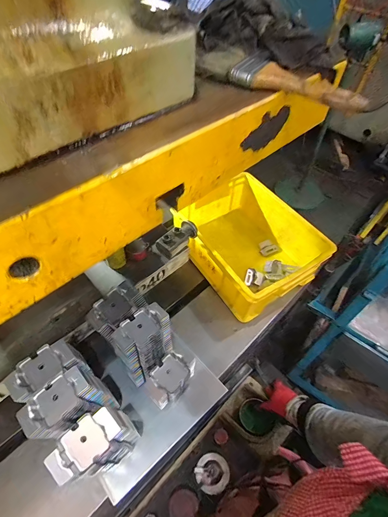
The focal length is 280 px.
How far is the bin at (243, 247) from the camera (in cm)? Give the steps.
Endpoints: (213, 189), (291, 290)
Actual size: about 32.9 cm
Apparent size = sqrt((291 - 213)^2 + (290 - 189)^2) = 128 px
Distance = focal length * actual size / apparent size = 280 * 32.9 / 128 = 72.0 cm
